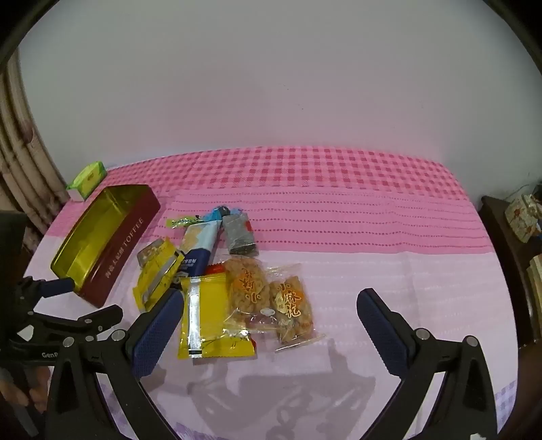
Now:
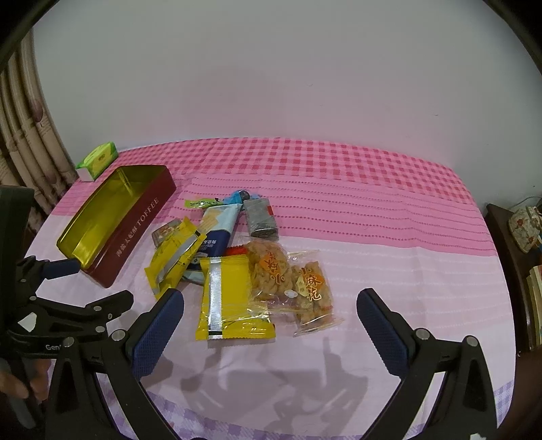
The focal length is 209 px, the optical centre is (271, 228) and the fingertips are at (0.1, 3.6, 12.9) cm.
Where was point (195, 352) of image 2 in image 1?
[180, 369]
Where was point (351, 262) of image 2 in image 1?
[334, 273]
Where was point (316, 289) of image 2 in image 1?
[296, 305]
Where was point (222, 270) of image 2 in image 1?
[201, 289]
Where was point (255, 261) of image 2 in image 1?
[231, 280]
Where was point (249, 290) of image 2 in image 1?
[226, 310]
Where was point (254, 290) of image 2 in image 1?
[230, 310]
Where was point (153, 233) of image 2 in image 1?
[138, 254]
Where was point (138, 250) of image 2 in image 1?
[125, 270]
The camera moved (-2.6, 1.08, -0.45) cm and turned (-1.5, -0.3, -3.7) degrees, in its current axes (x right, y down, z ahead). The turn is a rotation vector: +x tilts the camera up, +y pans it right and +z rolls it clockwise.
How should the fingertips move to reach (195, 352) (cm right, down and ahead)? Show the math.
Match in image 1: (180, 369)
Lens distortion: too large to triangulate
Depth: about 18.6 cm
Right of the camera: about -8.2 cm
Down from the camera: about 13.4 cm
From the fingertips = (right, down, depth) - fingertips = (-8.2, 13.4, 18.6) - (0.1, 3.6, 12.9) = (-8.3, 9.8, 5.7) cm
Would closing now pinch that exact spot? no
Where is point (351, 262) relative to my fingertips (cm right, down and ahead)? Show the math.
Match in image 1: (334, 273)
Lens distortion: too large to triangulate
Depth: about 24.5 cm
Right of the camera: about 10.0 cm
Down from the camera: about 4.2 cm
From the fingertips = (right, down, depth) - fingertips = (10.0, 4.2, 24.5) - (0.1, 3.6, 12.9) = (9.9, 0.6, 11.6) cm
Would closing now pinch that exact spot? no
